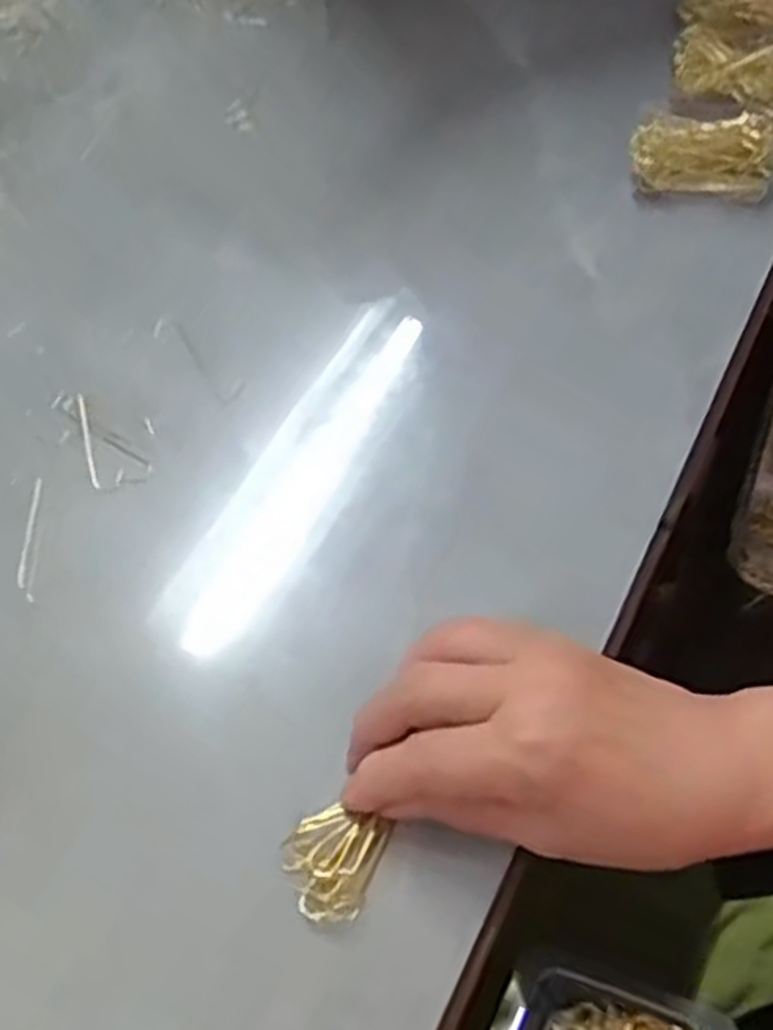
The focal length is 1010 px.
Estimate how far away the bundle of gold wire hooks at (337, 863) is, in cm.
35.2
